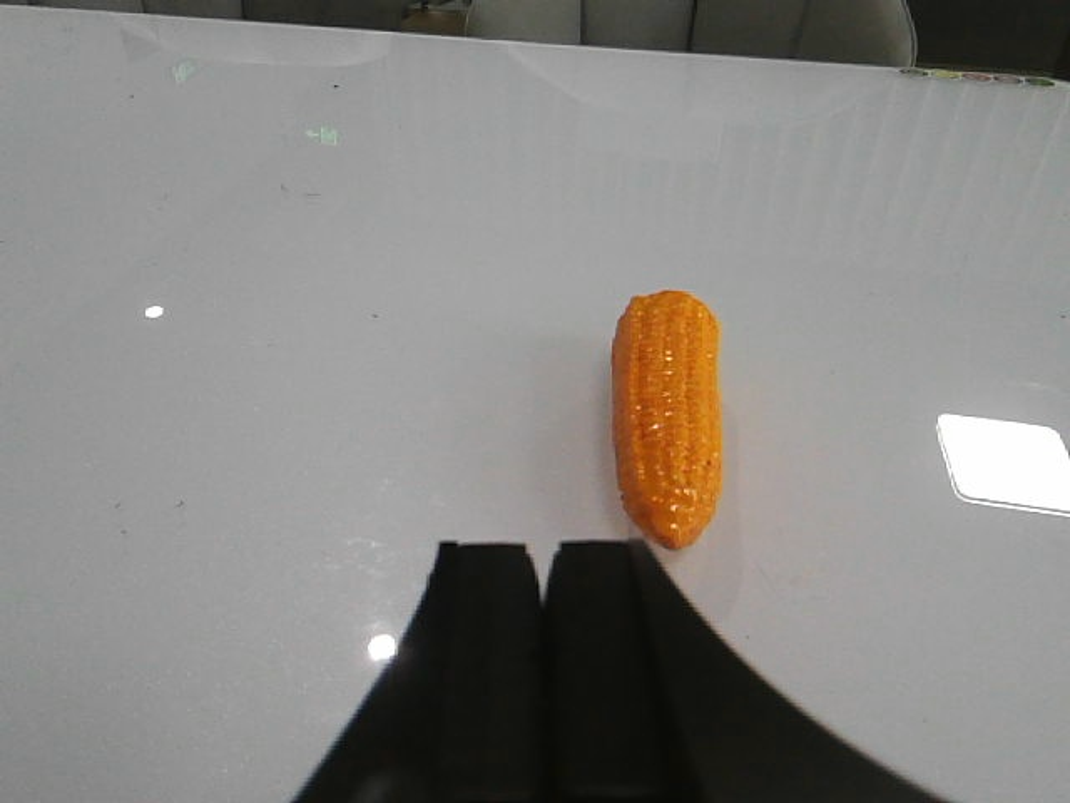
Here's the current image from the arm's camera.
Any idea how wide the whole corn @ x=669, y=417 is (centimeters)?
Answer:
4.1 cm
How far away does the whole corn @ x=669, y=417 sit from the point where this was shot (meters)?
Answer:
0.310 m
